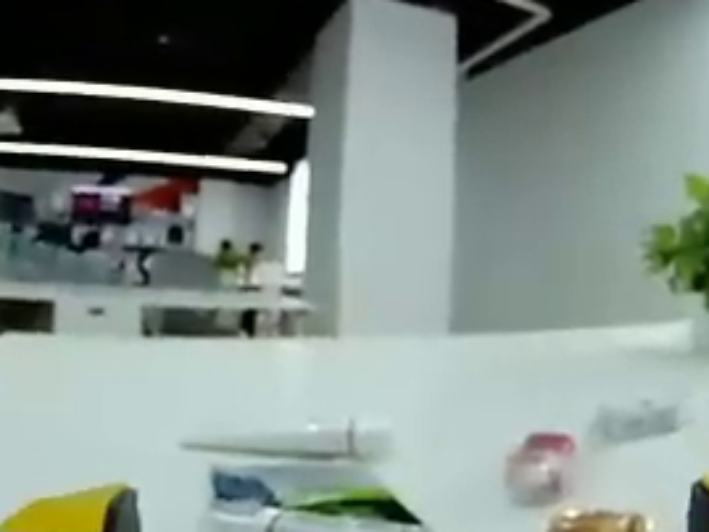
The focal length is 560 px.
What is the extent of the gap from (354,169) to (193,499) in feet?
9.408

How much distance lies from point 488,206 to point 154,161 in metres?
3.388

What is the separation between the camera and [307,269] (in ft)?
11.532

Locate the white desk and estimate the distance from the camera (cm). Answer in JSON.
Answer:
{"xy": [6, 441], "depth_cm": 40.2}

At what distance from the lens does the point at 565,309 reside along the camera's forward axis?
3323 millimetres

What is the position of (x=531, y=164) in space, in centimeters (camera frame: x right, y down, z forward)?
(122.6, -70.3, 371.4)

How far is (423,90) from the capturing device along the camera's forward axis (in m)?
3.266

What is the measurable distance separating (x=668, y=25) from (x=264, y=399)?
3018mm

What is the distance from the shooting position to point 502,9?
338.5cm

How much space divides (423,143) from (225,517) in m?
3.153

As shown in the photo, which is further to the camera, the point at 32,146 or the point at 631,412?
the point at 32,146

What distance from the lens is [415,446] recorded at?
0.485 meters

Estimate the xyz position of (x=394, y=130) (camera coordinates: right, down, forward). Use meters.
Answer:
(0.227, -0.792, 3.200)

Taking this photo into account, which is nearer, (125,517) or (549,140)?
(125,517)

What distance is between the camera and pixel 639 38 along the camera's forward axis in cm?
274.7

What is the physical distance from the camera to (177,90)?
15.488 feet

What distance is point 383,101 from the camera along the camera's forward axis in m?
3.181

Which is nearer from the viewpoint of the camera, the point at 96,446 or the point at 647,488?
the point at 647,488
